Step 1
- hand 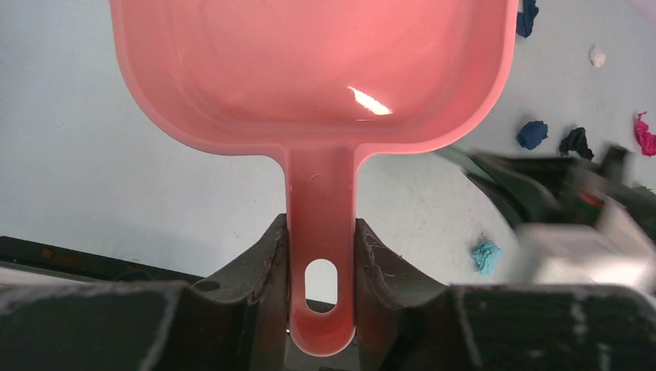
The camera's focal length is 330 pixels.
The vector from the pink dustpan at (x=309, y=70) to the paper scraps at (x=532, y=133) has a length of 485 mm.
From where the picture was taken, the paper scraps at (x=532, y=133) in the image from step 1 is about 504 mm away.
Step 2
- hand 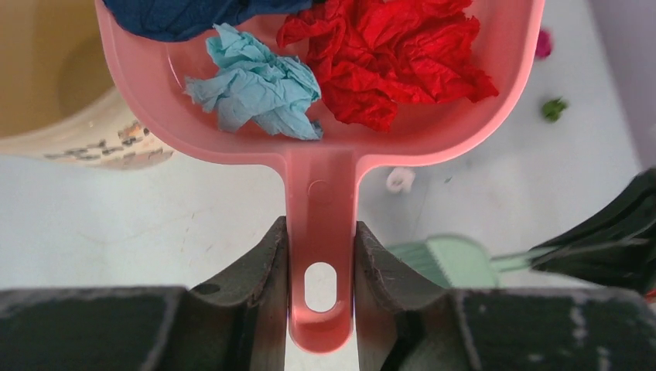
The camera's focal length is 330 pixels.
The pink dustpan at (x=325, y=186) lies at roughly 120 mm from the camera.
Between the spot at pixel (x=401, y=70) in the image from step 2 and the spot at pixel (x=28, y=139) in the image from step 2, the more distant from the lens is the spot at pixel (x=28, y=139) in the image from step 2.
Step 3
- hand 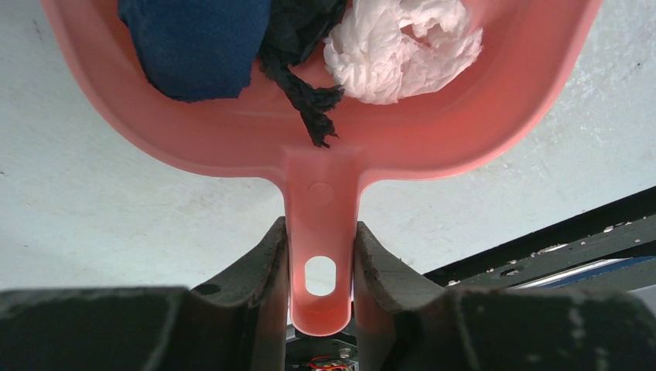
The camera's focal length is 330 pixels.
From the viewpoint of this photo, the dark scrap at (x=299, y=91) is 116 mm away.
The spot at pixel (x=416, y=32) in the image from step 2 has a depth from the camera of 125 mm.
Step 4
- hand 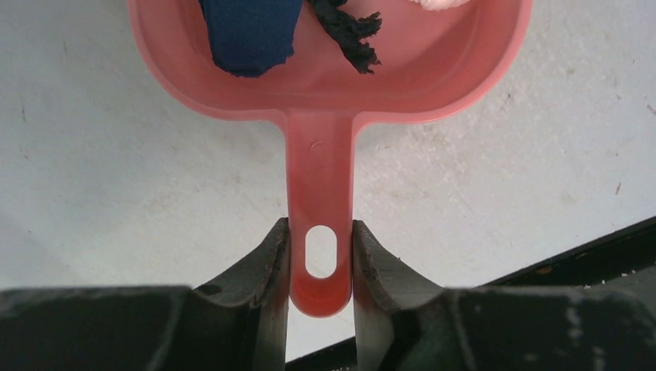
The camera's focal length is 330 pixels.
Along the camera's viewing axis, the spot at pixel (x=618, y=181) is 164 mm out.
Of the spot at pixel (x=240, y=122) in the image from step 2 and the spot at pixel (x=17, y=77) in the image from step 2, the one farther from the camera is the spot at pixel (x=17, y=77) in the image from step 2.
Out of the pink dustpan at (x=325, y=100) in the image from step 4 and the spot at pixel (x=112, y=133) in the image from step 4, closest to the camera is the pink dustpan at (x=325, y=100) in the image from step 4.
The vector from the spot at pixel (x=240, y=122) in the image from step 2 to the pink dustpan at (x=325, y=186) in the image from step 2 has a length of 41 mm.
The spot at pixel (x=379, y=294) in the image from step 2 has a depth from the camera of 70 mm.
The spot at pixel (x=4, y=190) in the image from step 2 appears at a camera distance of 406 mm.
